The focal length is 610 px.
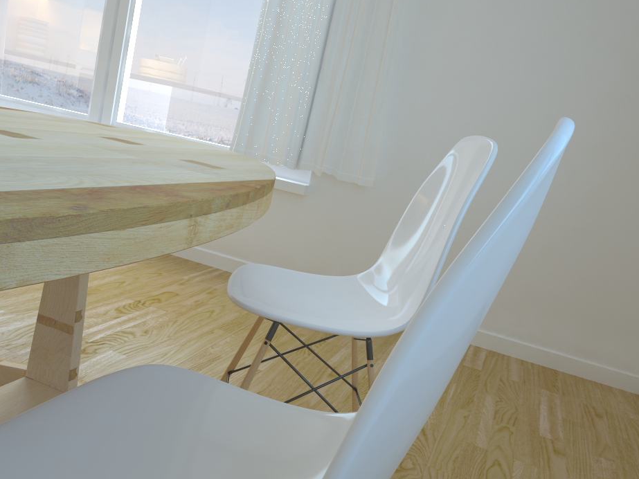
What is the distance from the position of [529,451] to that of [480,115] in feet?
4.80

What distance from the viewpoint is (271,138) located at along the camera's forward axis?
9.73 feet

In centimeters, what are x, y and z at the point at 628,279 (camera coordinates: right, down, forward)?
(132, 17, 263)

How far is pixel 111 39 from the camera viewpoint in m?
3.44

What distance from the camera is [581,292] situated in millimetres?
2697

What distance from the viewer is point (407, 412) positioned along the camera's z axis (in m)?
0.45

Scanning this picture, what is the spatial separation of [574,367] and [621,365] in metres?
0.19

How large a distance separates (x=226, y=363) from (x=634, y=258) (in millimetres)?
1759

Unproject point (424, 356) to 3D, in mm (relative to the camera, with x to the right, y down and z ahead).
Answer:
(71, 79, 419)

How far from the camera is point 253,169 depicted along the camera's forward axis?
4.52 feet

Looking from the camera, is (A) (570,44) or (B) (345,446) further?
(A) (570,44)

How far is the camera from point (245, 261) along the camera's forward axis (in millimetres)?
3221

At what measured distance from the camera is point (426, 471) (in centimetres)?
170

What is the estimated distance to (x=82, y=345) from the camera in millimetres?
2030

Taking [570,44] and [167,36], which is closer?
[570,44]

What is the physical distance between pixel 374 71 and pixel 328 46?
25 cm

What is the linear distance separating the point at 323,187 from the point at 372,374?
5.94 ft

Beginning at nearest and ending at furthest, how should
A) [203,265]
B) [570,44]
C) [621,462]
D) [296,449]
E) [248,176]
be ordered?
[296,449] → [248,176] → [621,462] → [570,44] → [203,265]

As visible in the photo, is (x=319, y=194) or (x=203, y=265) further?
(x=203, y=265)

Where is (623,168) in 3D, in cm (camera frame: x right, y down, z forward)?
(129, -30, 258)

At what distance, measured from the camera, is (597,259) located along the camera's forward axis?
2.66 metres

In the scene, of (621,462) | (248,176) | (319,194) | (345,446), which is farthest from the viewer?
(319,194)

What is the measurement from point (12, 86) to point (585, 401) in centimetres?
358
